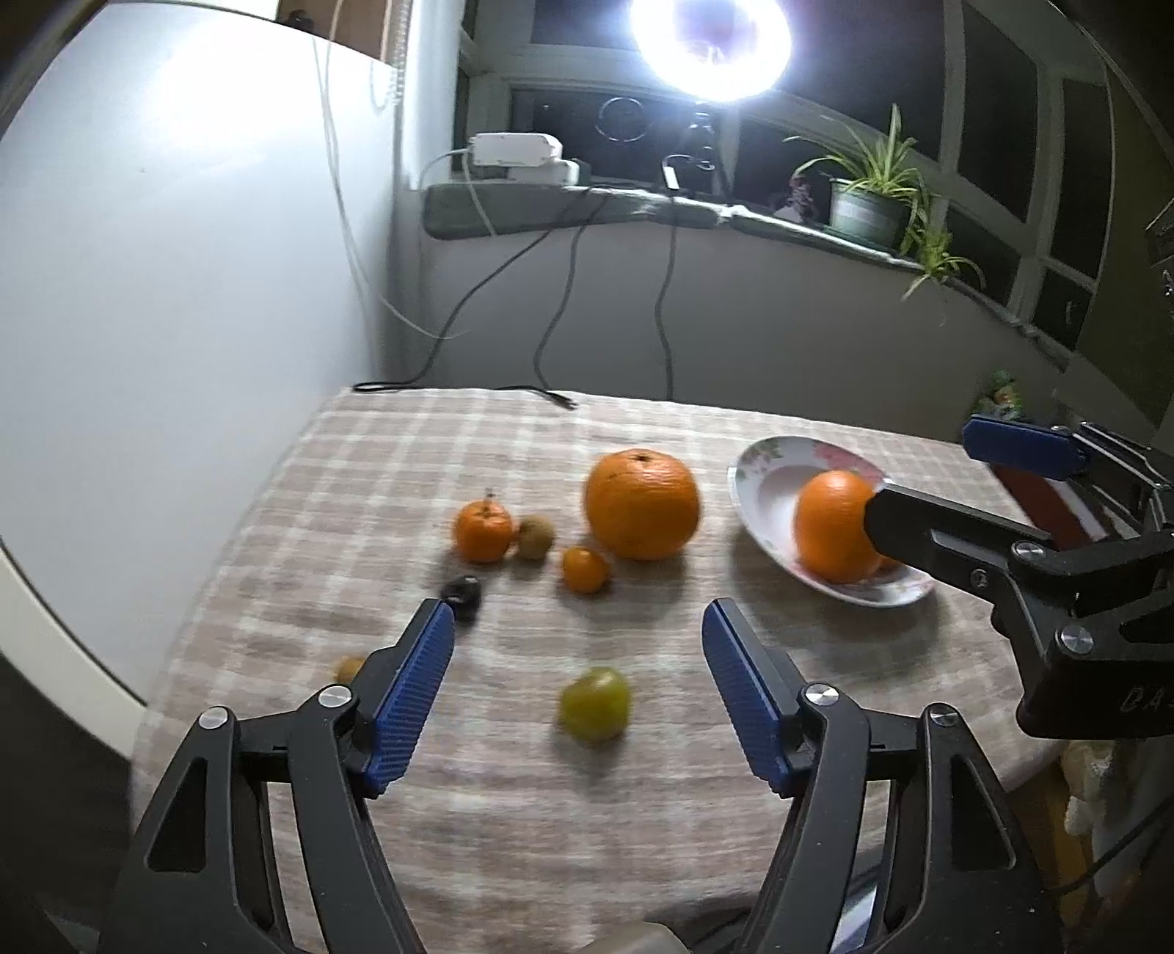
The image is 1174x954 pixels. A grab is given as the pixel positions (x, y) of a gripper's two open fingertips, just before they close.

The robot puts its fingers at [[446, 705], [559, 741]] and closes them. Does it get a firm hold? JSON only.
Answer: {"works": false, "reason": "misses"}

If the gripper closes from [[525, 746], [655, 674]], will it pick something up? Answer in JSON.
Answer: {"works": true}

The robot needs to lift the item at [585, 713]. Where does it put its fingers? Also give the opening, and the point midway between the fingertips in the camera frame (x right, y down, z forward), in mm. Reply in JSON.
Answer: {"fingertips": [[538, 695], [651, 725]], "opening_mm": 55, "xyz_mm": [7, 104, 193]}

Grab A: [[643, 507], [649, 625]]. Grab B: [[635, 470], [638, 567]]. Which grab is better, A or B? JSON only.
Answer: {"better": "B", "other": "finger_hits_object"}

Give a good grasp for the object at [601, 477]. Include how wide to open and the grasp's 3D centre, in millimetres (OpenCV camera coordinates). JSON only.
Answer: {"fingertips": [[578, 487], [709, 533]], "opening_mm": 88, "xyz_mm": [39, 13, 278]}

